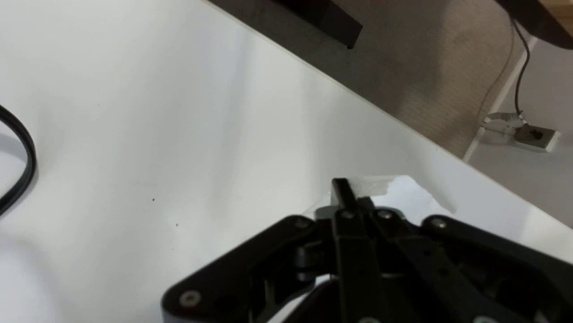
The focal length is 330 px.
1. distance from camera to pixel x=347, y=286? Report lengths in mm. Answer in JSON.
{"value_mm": 80}
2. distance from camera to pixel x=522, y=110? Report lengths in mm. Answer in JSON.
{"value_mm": 1271}
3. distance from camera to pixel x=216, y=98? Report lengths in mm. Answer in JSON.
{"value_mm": 226}
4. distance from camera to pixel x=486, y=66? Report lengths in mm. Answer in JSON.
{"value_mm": 1285}
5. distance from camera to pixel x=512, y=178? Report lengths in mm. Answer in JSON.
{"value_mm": 1207}
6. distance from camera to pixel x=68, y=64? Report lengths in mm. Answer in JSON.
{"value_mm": 190}
